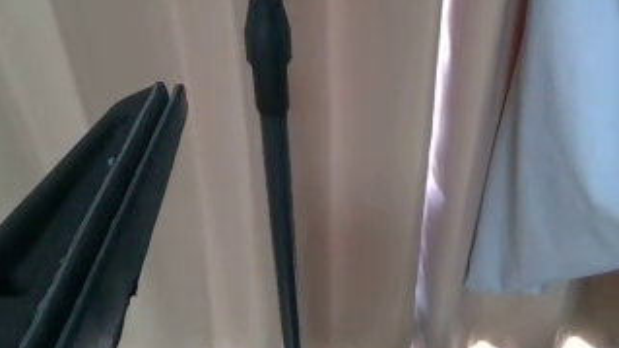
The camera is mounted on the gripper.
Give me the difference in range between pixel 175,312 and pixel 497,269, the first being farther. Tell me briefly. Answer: The front-to-back separation from pixel 497,269 back to pixel 175,312 is 21.1 cm.
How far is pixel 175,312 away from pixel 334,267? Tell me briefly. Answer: The segment joining pixel 175,312 and pixel 334,267 has a length of 28.2 cm.
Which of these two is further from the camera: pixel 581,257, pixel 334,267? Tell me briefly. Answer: Seen from the camera, of pixel 581,257 and pixel 334,267 the further one is pixel 334,267.
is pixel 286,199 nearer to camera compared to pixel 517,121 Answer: yes
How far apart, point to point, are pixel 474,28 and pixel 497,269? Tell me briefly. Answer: From pixel 474,28 to pixel 497,269 it is 38.0 cm.
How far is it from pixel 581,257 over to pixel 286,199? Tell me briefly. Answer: Pixel 286,199 lies at a distance from pixel 581,257 of about 34.6 cm.
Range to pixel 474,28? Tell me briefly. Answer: Pixel 474,28 has a depth from the camera of 64.2 cm.
